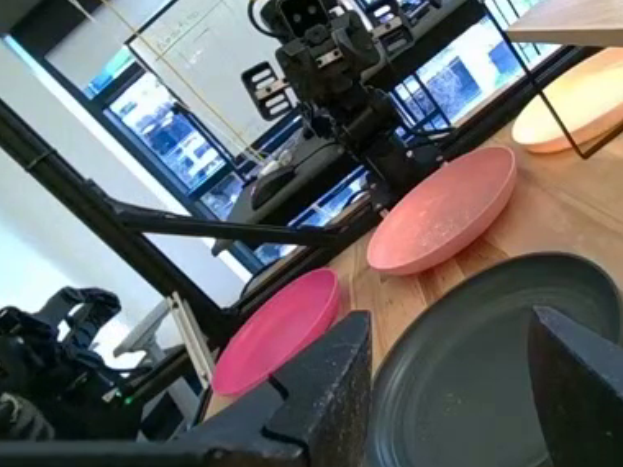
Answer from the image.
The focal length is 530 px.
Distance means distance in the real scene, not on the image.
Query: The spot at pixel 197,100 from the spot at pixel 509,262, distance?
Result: ~310.2 cm
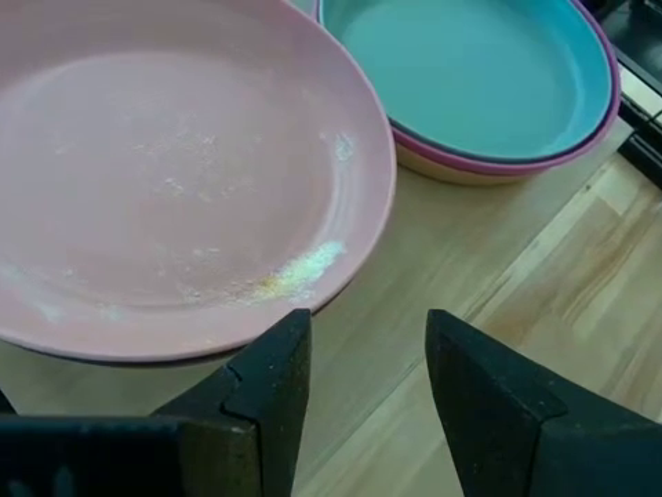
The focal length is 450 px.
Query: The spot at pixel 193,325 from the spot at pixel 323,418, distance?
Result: ~7.3 cm
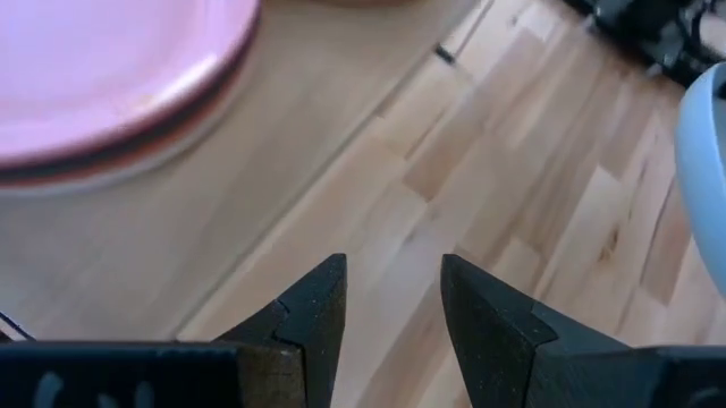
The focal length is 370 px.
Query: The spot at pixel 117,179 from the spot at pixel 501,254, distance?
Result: ~32.2 cm
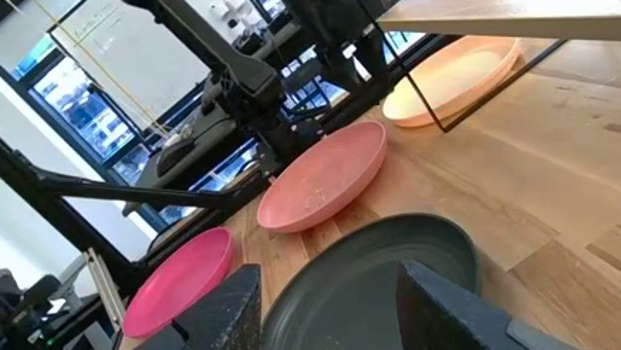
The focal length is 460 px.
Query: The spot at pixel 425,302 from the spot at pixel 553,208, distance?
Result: ~29.6 cm
